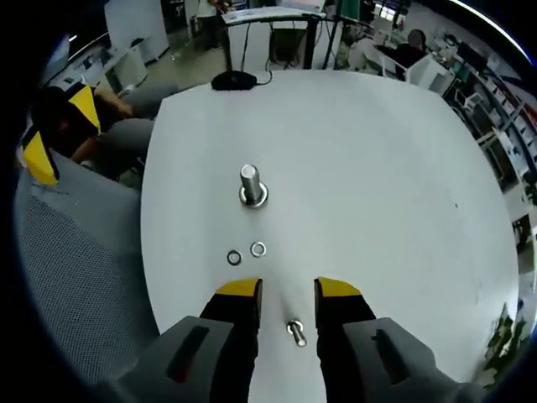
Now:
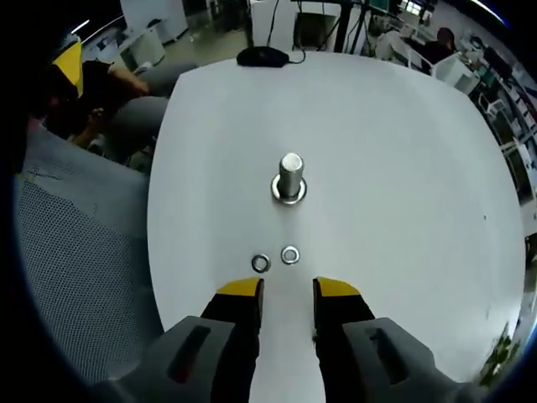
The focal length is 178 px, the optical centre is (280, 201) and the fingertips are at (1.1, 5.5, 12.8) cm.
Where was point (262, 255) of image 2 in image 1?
[235, 251]
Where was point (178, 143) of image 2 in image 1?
[164, 163]
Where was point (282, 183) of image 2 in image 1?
[246, 189]
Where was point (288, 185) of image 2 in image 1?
[251, 191]
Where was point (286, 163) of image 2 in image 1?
[244, 171]
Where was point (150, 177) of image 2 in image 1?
[141, 194]
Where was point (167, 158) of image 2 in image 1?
[155, 176]
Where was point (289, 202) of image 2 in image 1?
[255, 205]
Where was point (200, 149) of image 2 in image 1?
[182, 167]
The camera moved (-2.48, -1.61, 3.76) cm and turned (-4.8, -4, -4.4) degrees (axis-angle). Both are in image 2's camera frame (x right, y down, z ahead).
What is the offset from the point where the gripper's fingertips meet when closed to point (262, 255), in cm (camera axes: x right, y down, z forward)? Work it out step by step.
In image 1: (235, 251)
Lens distortion: small
Corrected for the turn = (235, 251) rotated by (4.8, 4, 4.4) degrees = (246, 232)
Shift in y = 232 - 255 = -23 px
Pixels from centre = 232 - 201 = 31 px
Depth = (focal length × move down - pixels from centre × move ahead) / shift = (178 × (-1.61) - 31 × 3.76) / (-23) = (-286.58 - 116.56) / (-23) = -403.14 / (-23) = 17.5 cm
Right of the camera ≈ -1.9 cm
Down from the camera ≈ 5.6 cm
From the fingertips = (right, down, depth) - fingertips = (-1.9, 5.6, 17.5) - (1.1, 5.5, 12.8) = (-3.0, 0.1, 4.7) cm
Between the fingers? no
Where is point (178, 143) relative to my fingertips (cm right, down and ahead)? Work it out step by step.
In image 1: (164, 163)
Lens distortion: too large to triangulate
Estimated depth ≈ 22.2 cm
Right of the camera ≈ -15.2 cm
Down from the camera ≈ -8.5 cm
From the fingertips = (right, down, depth) - fingertips = (-15.2, -8.5, 22.2) - (1.1, 5.5, 12.8) = (-16.3, -14.0, 9.4) cm
Between the fingers? no
